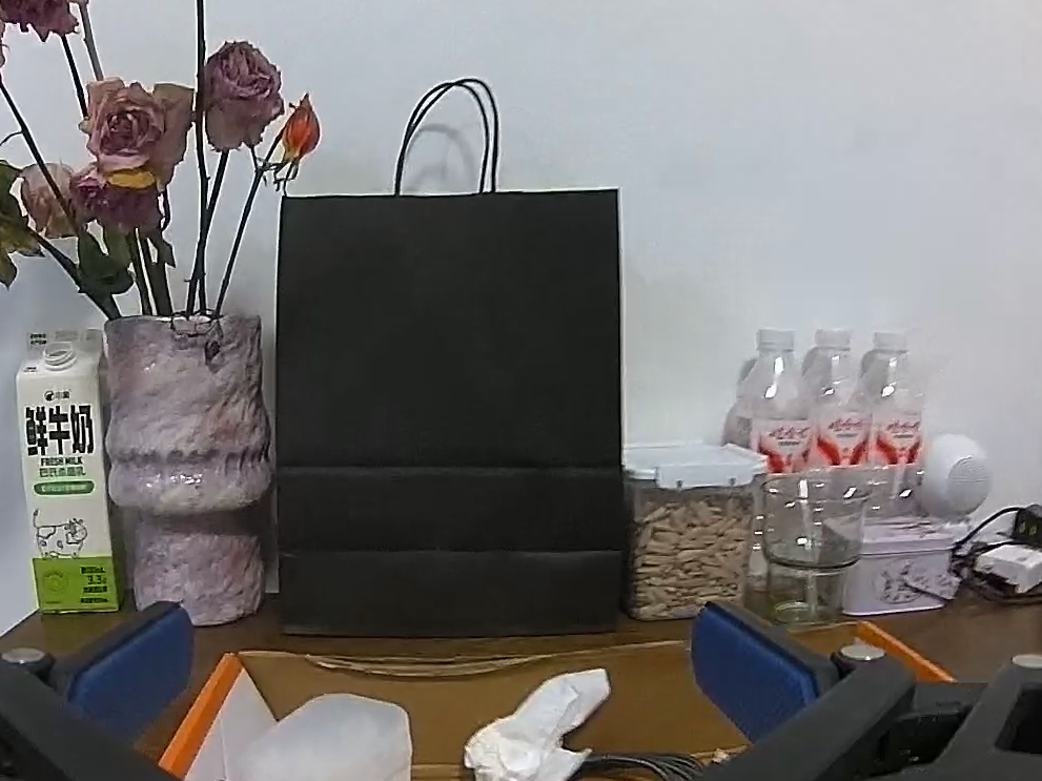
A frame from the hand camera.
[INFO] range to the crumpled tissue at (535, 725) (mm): 349
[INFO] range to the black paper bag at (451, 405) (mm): 563
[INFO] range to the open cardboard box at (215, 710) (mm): 308
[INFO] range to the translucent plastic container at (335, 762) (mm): 252
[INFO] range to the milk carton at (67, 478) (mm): 582
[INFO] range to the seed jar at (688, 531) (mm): 570
